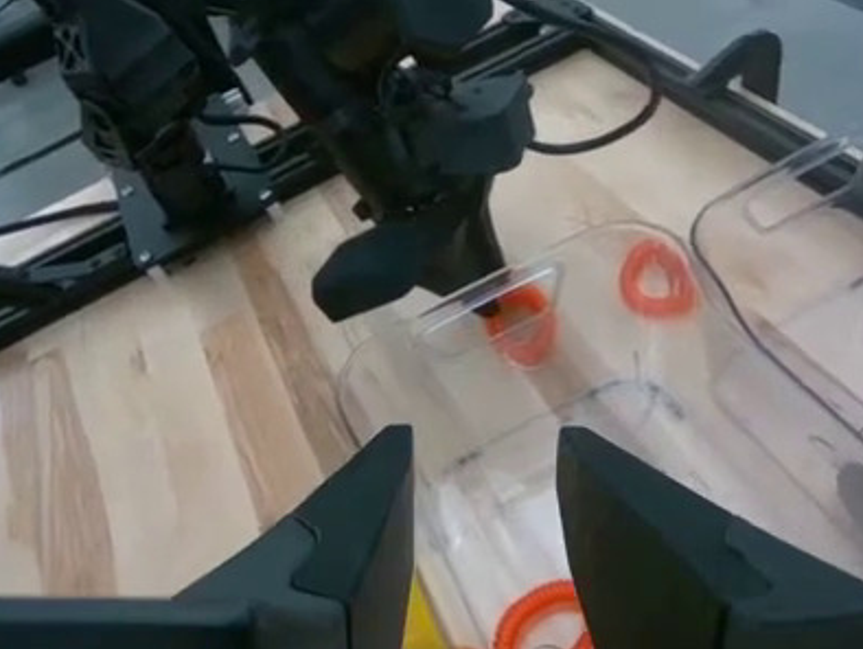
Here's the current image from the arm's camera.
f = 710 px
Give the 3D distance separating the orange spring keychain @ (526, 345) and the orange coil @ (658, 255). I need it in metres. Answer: 0.104
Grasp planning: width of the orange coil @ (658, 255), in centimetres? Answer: 4.1
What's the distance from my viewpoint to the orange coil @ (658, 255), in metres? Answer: 0.449
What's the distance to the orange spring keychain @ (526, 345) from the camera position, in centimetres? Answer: 43.3
